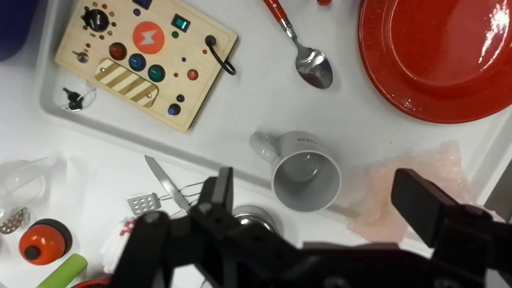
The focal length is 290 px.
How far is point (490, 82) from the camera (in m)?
0.391
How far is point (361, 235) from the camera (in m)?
0.436
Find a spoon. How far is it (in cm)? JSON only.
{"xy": [313, 67], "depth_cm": 38.9}
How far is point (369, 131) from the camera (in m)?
0.423
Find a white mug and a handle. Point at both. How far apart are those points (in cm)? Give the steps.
White mug: pixel (306, 173), depth ≈ 43.6 cm
Handle: pixel (262, 142), depth ≈ 38.0 cm
Difference across the image ≈ 8.1 cm
Depth difference = 43.6 - 38.0 = 5.6 cm
Distance = sqrt(difference across the image^2 + depth difference^2) = sqrt(8.1^2 + 5.6^2) = 9.8 cm
